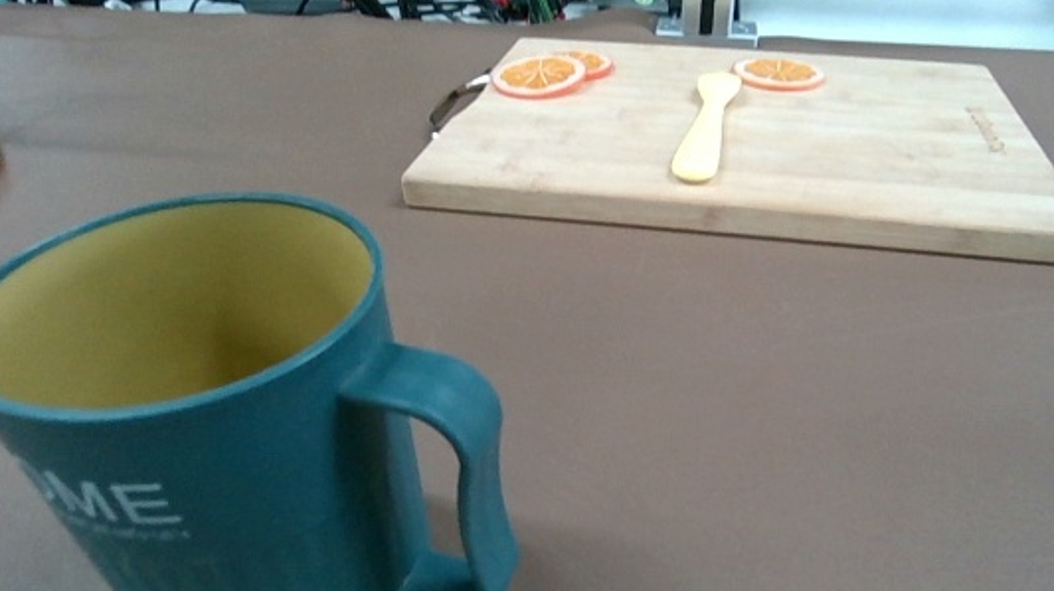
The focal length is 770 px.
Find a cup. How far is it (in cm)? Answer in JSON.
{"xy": [208, 427], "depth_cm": 13.5}
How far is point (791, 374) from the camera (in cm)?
29.1
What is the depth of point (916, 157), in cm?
40.5
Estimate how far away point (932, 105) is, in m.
0.465
